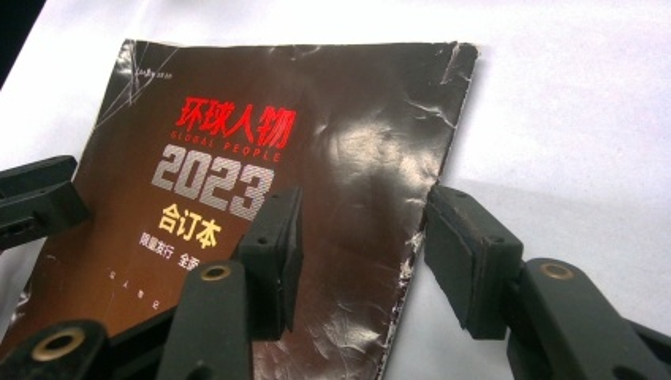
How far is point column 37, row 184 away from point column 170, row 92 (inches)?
About 3.8 inches
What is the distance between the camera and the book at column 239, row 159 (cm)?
About 15.3 centimeters
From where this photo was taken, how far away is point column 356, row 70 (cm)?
About 13.6 centimeters
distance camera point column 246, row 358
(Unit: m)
About 0.048 meters
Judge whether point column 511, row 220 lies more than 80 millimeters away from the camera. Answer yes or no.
Yes
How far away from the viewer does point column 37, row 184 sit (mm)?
About 200 millimeters
